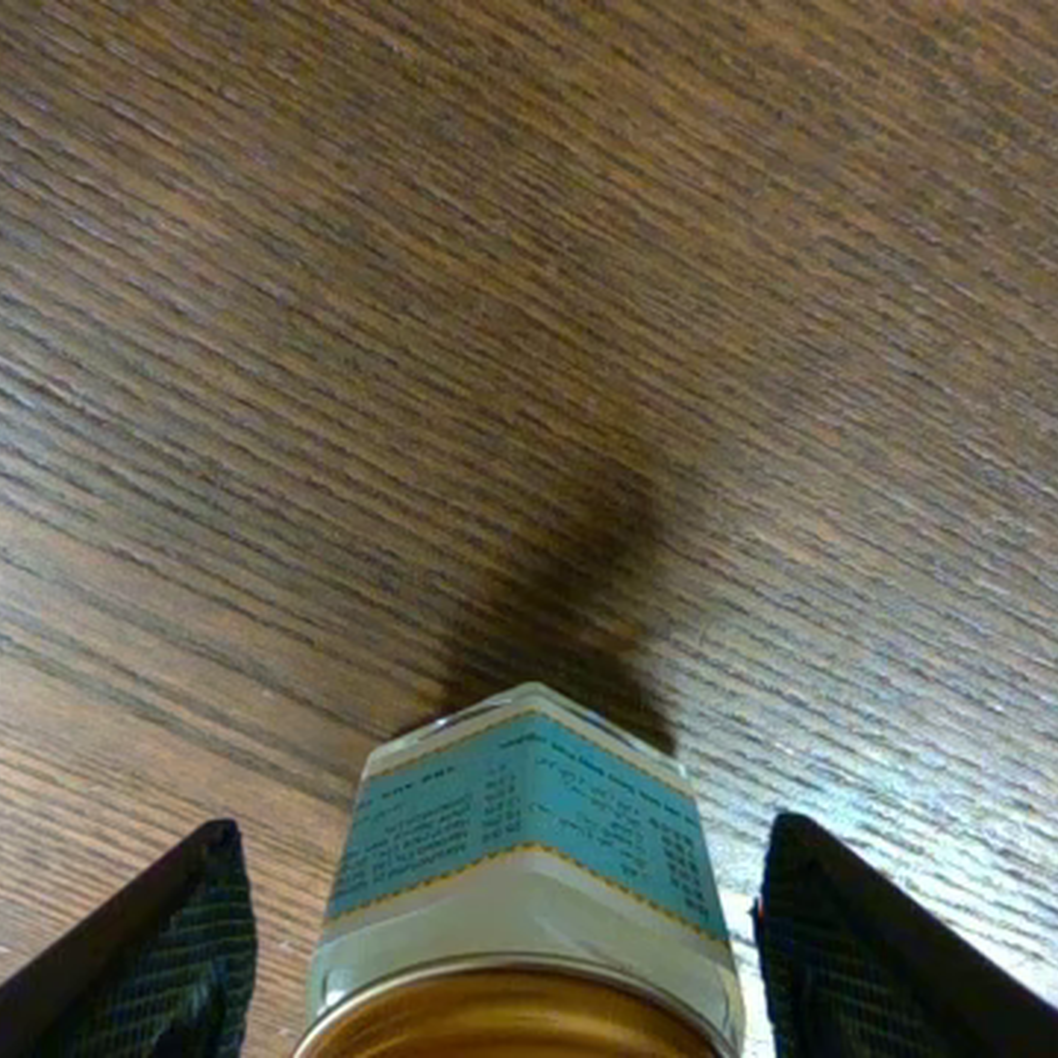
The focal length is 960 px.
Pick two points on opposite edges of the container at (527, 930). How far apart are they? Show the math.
Actual span ≈ 3.7 cm
Edge pixels: (339, 871), (709, 871)
Span in pixels = 709 - 339 = 370 px
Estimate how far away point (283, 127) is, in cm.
9.3
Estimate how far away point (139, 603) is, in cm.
11.2
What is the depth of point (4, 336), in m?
0.101
